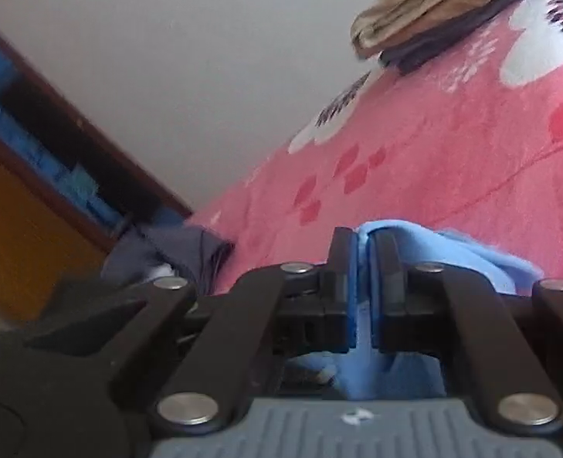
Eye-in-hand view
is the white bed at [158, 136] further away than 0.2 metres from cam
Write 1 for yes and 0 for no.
White bed not visible.
Where in the image do you see a bed, and how far from the camera (in metres)?
[540, 169], 0.35 metres
